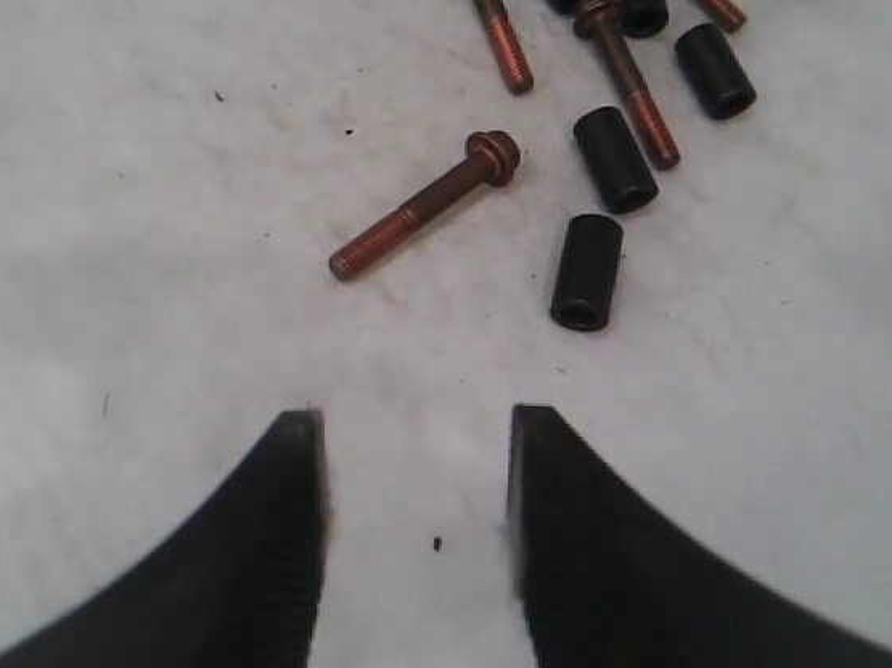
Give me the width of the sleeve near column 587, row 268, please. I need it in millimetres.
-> 18 millimetres
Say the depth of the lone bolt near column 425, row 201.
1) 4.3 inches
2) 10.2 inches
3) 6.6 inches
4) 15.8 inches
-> 2
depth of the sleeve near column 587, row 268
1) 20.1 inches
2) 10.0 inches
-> 2
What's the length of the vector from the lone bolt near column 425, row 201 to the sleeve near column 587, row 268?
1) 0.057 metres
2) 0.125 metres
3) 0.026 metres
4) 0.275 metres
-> 1
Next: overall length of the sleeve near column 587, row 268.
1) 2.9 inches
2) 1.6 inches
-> 2
